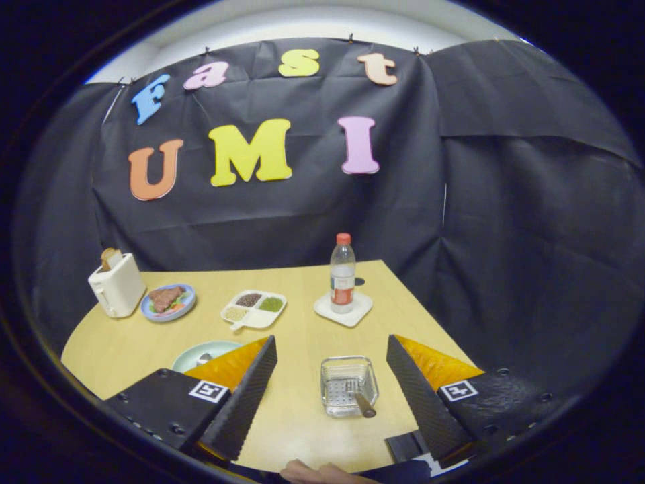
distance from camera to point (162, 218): 0.771 m.
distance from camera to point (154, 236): 0.779 m.
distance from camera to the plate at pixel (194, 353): 0.334 m.
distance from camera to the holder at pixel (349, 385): 0.286 m.
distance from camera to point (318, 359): 0.370 m.
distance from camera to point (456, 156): 0.738 m.
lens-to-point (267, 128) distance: 0.762 m.
